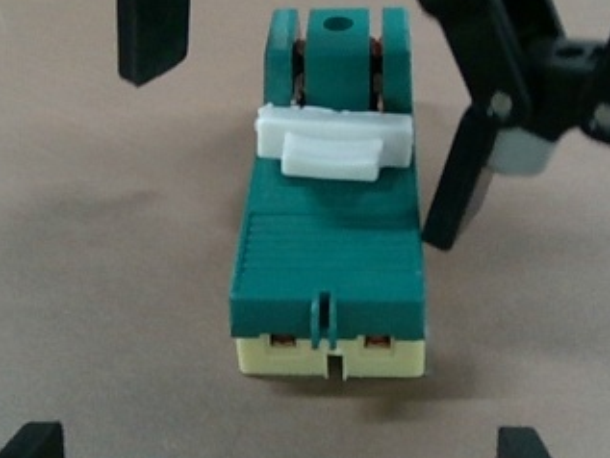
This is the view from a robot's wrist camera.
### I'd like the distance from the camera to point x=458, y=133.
The scene depth at point x=458, y=133 is 6.0 in.

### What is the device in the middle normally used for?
Switching an electrical circuit on and off

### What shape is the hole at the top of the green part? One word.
Round

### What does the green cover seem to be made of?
It seems to be made of hard plastic.

